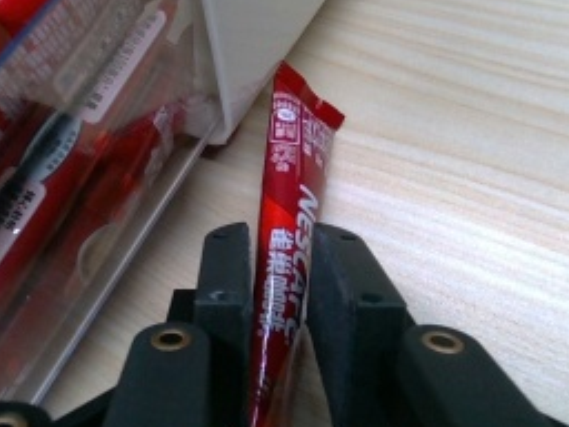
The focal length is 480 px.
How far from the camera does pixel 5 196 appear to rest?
0.234ft

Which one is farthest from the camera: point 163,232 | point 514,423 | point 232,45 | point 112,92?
point 163,232

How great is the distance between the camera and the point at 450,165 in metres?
0.144

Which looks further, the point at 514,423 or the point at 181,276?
the point at 181,276

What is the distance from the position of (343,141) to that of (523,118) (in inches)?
2.10

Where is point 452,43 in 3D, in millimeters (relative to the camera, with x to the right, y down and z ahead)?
(56, -57, 171)

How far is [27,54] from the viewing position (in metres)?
0.064

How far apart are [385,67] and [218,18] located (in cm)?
8.3

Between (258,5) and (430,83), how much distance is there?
0.237 ft

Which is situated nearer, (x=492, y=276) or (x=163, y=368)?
(x=163, y=368)

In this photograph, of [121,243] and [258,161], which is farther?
[258,161]

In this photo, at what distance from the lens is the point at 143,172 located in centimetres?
10.1

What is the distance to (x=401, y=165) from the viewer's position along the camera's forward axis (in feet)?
0.471

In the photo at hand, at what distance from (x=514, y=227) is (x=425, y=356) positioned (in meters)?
0.081

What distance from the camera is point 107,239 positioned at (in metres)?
0.097

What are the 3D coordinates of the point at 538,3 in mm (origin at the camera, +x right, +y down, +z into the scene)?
(88, -73, 181)

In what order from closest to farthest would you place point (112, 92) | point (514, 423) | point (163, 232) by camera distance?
point (514, 423) → point (112, 92) → point (163, 232)

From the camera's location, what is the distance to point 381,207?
136 mm

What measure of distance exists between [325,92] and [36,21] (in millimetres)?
109

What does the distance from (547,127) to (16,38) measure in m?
0.143

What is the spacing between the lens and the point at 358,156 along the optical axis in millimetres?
146

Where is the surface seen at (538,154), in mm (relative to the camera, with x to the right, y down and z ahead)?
(71, -16, 145)

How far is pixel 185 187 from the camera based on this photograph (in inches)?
5.54
